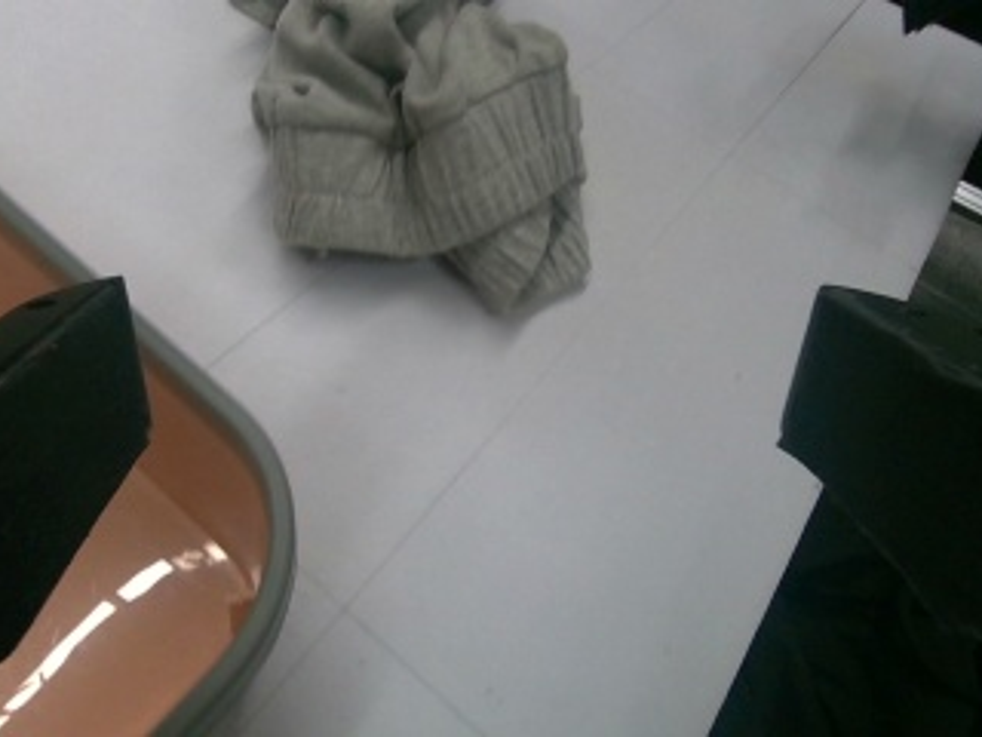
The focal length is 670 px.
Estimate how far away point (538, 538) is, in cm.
22.5
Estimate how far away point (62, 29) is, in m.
0.32
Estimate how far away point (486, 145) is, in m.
0.23
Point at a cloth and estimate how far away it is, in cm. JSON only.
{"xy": [418, 115], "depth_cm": 22.7}
